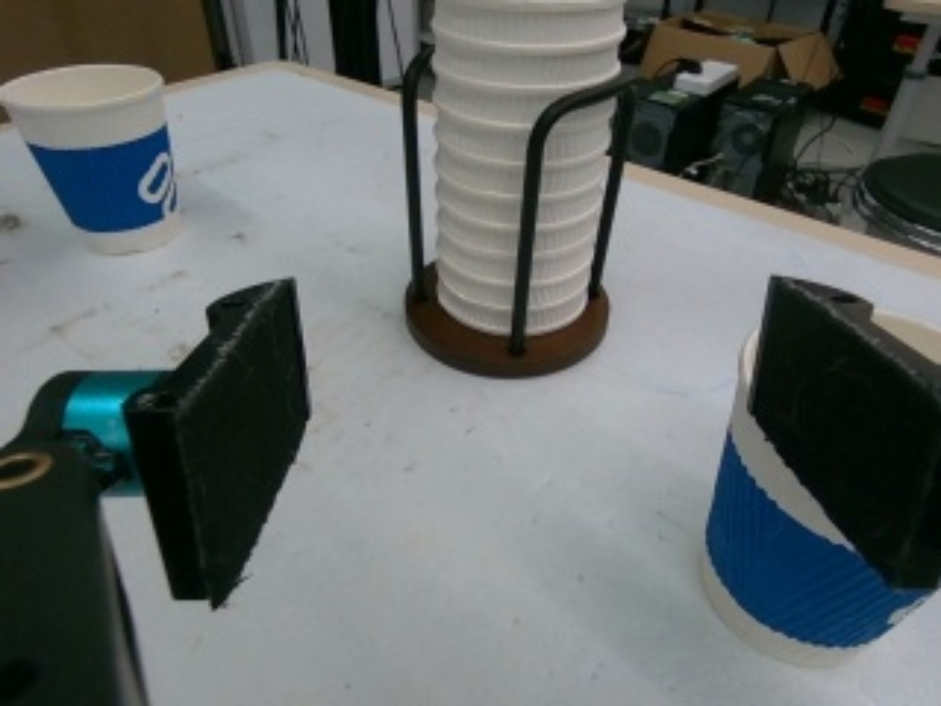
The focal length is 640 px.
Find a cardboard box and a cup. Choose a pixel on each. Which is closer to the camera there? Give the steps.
Cardboard box: at (771, 51), depth: about 217.4 cm
Cup: at (86, 113), depth: about 32.8 cm
Compare the depths: 32.8 < 217.4
Closer to the camera: cup
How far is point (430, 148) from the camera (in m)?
0.523
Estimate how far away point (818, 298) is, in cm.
9.2
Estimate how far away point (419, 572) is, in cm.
22.2
